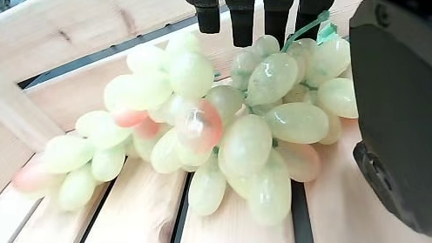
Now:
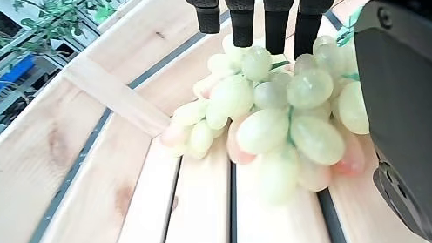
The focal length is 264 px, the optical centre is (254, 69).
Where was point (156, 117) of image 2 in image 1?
[45, 129]
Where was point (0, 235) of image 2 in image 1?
out of view
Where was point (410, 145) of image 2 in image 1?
on the gripper
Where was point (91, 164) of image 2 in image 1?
out of view
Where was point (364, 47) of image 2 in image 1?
on the gripper
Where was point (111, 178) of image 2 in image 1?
out of view
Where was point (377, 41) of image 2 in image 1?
on the gripper
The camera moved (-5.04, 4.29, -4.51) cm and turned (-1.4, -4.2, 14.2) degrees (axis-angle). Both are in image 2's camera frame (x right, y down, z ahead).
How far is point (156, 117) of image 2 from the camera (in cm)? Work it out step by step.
Match in image 1: (45, 129)
Lens distortion: small
Corrected for the turn = (45, 129) rotated by (1.4, 4.2, -14.2) degrees = (95, 164)
Disparity in x = 95 - 156 = -61 px
Pixels from centre = 95 - 254 = -159 px
Depth = (focal length × move right - pixels from centre × move ahead) / disparity = (264 × (-5.04) - (-159) × (-4.51)) / (-61) = (-1330.56 - 717.09) / (-61) = -2047.65 / (-61) = 33.6 cm
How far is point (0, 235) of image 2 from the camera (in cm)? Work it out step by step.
Match in image 1: out of view, so can't triangulate
Estimated depth ≈ 17.6 cm
